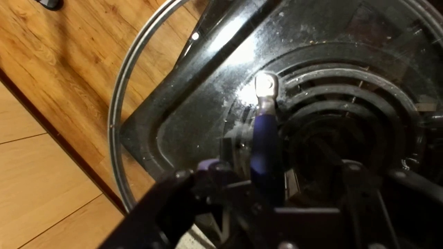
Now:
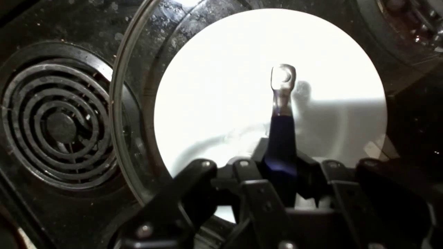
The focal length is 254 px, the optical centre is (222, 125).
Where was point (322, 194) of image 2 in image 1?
on the gripper
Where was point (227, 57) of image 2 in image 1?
out of view
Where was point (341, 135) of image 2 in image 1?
out of view
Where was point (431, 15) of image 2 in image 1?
out of view
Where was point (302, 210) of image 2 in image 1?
on the gripper
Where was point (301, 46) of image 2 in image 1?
out of view
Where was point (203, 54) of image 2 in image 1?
out of view
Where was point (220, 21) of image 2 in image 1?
out of view
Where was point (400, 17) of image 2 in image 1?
out of view
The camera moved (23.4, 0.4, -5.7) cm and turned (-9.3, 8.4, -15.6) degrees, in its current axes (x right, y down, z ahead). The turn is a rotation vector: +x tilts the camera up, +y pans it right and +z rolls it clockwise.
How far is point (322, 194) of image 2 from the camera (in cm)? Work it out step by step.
Match in image 1: it moves with the camera, so can't triangulate
Depth by eye ≈ 9.6 cm
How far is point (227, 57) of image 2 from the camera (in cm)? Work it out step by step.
Match in image 1: out of view, so can't triangulate
Depth by eye ≈ 24.0 cm
